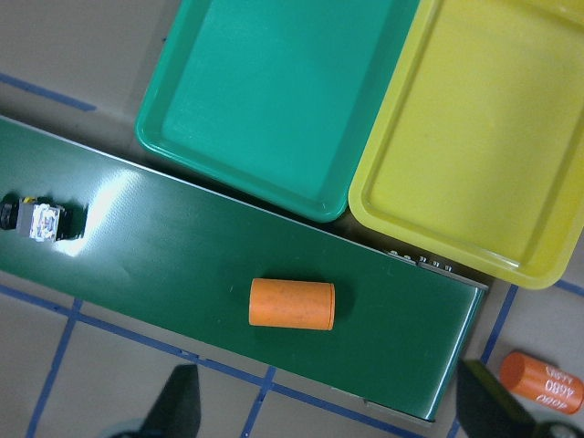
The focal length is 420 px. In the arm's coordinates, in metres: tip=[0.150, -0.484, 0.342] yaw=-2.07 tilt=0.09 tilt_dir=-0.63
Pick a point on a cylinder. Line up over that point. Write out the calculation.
Cylinder: at (280, 303)
Where the gripper would land: (303, 274)
Offset right in the image ≈ -0.024 m
Offset up in the image ≈ -0.025 m
Image right, in the arm's axes = (cos(yaw), sin(yaw)) = (cos(-2.07), sin(-2.07)) = (-0.479, -0.878)
Image up, in the arm's axes = (-sin(yaw), cos(yaw)) = (0.878, -0.479)
Move = offset right * image right + offset up * image up = -0.024 * (-0.479, -0.878) + (-0.025) * (0.878, -0.479) = (-0.010, 0.033) m
Goal = tip + move = (0.150, -0.484) + (-0.010, 0.033) = (0.140, -0.451) m
Distance to move = sqrt((-0.010)^2 + 0.033^2) = 0.034 m
Already lined up (within 0.02 m)? 0.034 >= 0.02, so no
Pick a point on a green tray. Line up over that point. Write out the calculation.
Green tray: at (265, 96)
Where the gripper would land: (303, 274)
Offset right in the image ≈ -0.041 m
Offset up in the image ≈ 0.202 m
Image right, in the arm's axes = (cos(yaw), sin(yaw)) = (cos(-2.07), sin(-2.07)) = (-0.479, -0.878)
Image up, in the arm's axes = (-sin(yaw), cos(yaw)) = (0.878, -0.479)
Move = offset right * image right + offset up * image up = -0.041 * (-0.479, -0.878) + 0.202 * (0.878, -0.479) = (0.197, -0.061) m
Goal = tip + move = (0.150, -0.484) + (0.197, -0.061) = (0.347, -0.545) m
Distance to move = sqrt(0.197^2 + (-0.061)^2) = 0.206 m
Already lined up (within 0.02 m)? 0.206 >= 0.02, so no
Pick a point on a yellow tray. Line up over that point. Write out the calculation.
Yellow tray: at (469, 175)
Where the gripper would land: (303, 274)
Offset right in the image ≈ 0.201 m
Offset up in the image ≈ 0.107 m
Image right, in the arm's axes = (cos(yaw), sin(yaw)) = (cos(-2.07), sin(-2.07)) = (-0.479, -0.878)
Image up, in the arm's axes = (-sin(yaw), cos(yaw)) = (0.878, -0.479)
Move = offset right * image right + offset up * image up = 0.201 * (-0.479, -0.878) + 0.107 * (0.878, -0.479) = (-0.002, -0.228) m
Goal = tip + move = (0.150, -0.484) + (-0.002, -0.228) = (0.148, -0.712) m
Distance to move = sqrt((-0.002)^2 + (-0.228)^2) = 0.228 m
Already lined up (within 0.02 m)? 0.228 >= 0.02, so no
